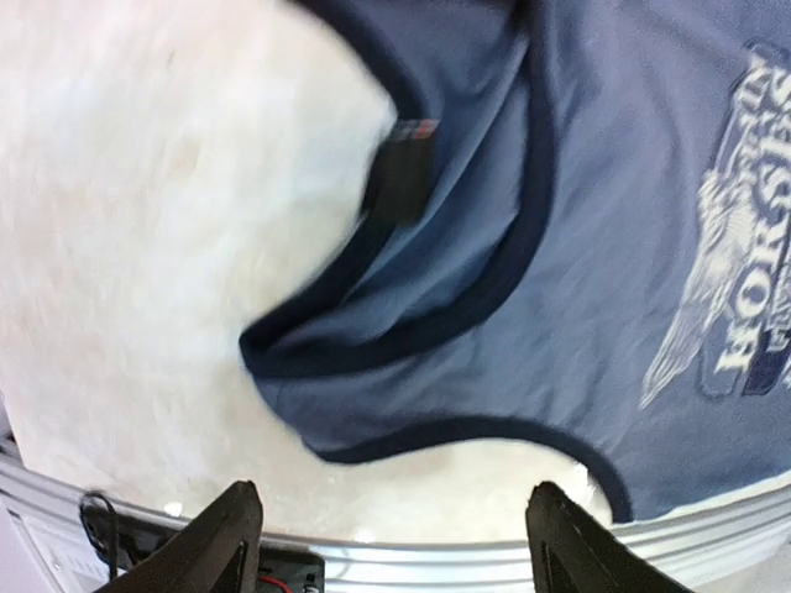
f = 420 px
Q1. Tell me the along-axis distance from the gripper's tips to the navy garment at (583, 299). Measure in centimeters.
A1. 12.1 cm

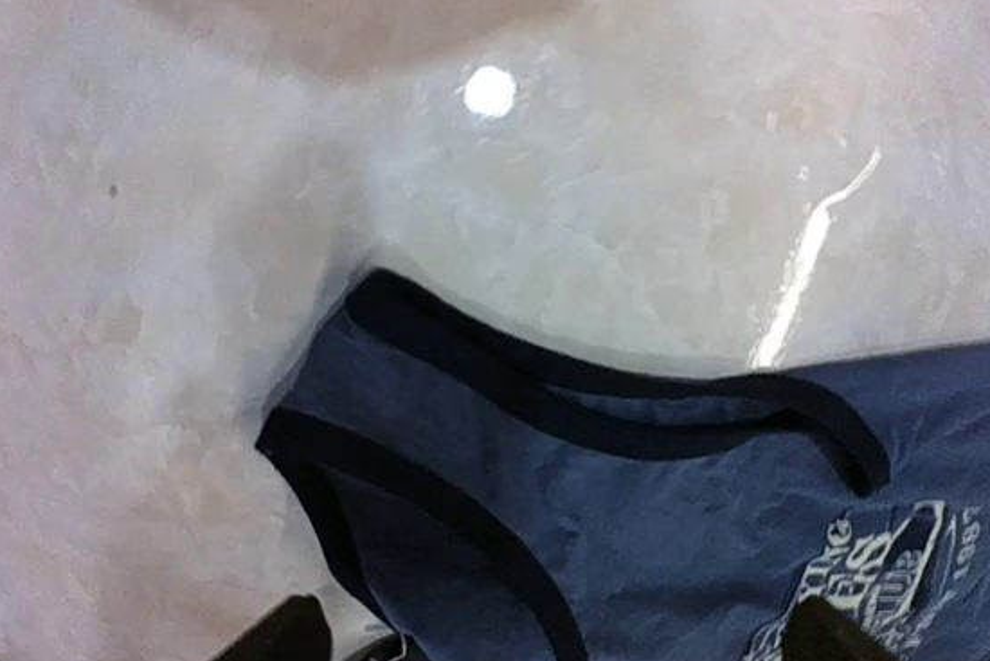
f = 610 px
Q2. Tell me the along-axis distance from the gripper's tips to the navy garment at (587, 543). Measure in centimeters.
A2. 13.4 cm

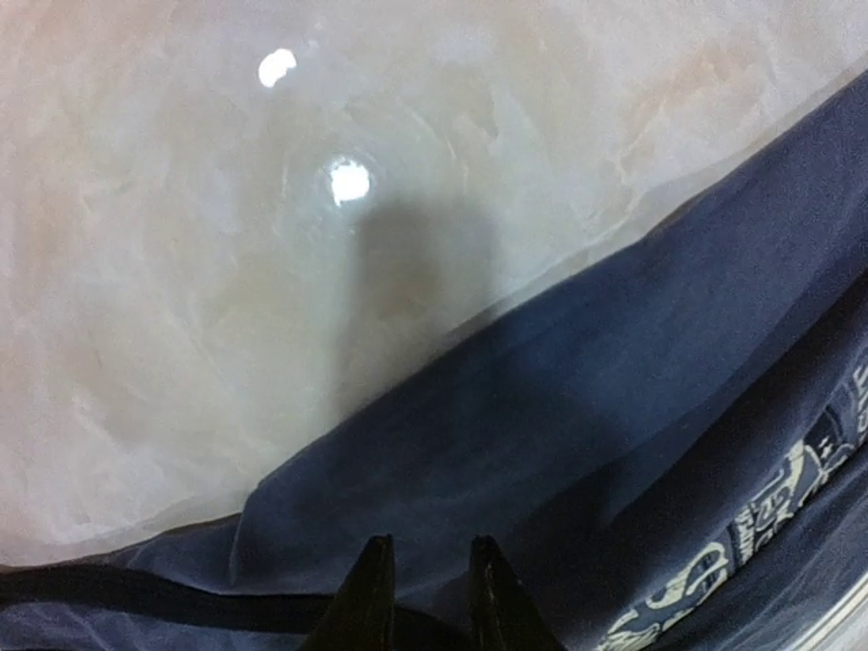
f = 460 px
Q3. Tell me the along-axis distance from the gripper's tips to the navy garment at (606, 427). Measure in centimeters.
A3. 3.7 cm

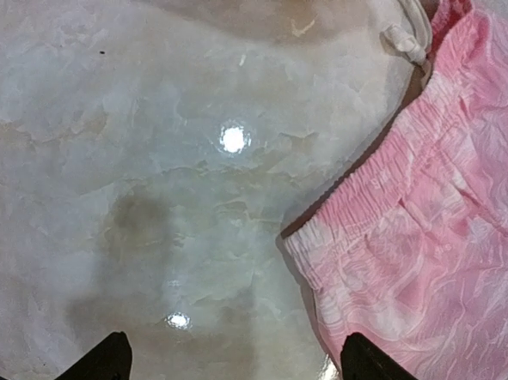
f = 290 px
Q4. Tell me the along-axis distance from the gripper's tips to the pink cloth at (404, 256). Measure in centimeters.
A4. 9.3 cm

